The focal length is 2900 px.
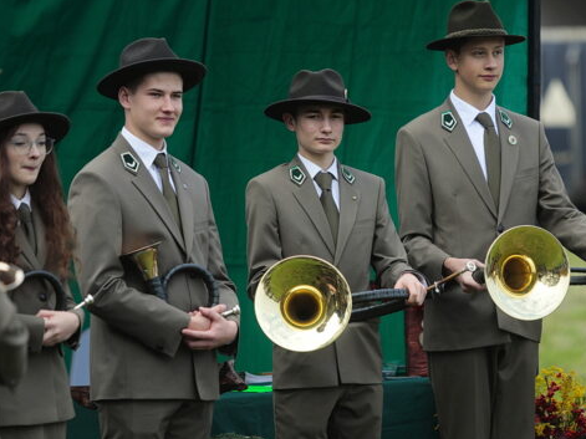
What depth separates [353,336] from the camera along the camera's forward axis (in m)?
12.1

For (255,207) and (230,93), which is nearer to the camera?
(255,207)

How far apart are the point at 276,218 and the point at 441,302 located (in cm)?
80

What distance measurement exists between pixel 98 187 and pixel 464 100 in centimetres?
236

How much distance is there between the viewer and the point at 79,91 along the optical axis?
14.4 meters

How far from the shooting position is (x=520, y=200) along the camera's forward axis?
12.5m

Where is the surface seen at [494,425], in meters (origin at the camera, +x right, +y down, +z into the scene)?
(0.85, 0.87, 12.28)

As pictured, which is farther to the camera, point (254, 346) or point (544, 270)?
point (254, 346)

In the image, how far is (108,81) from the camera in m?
11.3

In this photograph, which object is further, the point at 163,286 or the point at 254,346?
the point at 254,346

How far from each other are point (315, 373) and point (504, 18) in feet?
13.8

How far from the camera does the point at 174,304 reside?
10.9 metres

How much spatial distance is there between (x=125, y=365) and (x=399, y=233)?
2.18m

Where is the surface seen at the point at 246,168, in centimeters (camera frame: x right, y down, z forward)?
(-25, -27, 1549)

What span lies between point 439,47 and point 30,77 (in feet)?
7.50

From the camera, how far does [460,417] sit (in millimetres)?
12152

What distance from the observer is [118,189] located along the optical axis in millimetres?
10839

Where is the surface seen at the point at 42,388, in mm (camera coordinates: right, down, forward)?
(-868, 587, 10094)

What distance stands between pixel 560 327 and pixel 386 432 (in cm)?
1960

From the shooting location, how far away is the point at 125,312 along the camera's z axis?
1054cm

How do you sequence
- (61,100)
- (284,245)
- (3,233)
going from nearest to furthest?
(3,233) < (284,245) < (61,100)

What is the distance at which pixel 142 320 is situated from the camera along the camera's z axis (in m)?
10.5

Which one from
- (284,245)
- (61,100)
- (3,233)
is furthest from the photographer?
(61,100)
